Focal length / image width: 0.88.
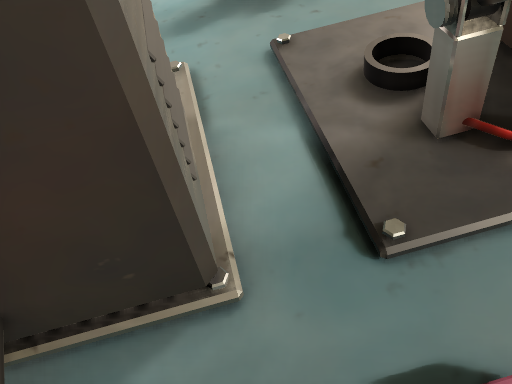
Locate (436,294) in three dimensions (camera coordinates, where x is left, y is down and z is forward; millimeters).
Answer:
(-96, 54, 241)

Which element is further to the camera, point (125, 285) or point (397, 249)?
point (397, 249)

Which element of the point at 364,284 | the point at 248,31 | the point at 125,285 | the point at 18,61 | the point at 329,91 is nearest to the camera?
the point at 18,61

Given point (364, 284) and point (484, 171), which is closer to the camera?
point (364, 284)

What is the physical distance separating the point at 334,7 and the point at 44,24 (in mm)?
398

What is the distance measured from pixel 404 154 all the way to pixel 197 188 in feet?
0.457

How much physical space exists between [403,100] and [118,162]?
0.783ft

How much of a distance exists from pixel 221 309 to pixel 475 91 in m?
0.203

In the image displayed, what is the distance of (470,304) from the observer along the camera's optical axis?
0.235m

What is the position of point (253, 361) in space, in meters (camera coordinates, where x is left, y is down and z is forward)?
(0.001, 0.086, 0.231)

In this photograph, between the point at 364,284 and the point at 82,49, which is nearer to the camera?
the point at 82,49

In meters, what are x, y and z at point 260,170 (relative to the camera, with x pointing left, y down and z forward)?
(-0.003, -0.015, 0.325)

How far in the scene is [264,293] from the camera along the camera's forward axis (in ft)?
0.842

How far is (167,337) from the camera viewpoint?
247 millimetres

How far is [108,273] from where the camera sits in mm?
218

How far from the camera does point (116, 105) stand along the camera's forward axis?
0.157 meters

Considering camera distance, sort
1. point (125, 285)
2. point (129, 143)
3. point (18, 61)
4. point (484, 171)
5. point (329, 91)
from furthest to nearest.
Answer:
point (329, 91), point (484, 171), point (125, 285), point (129, 143), point (18, 61)

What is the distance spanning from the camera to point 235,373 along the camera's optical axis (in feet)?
0.748

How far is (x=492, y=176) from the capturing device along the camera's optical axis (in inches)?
10.92

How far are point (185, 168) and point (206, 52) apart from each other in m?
0.265

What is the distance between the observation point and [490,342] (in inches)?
8.68

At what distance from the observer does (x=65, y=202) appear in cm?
18.2

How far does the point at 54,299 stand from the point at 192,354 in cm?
7.5
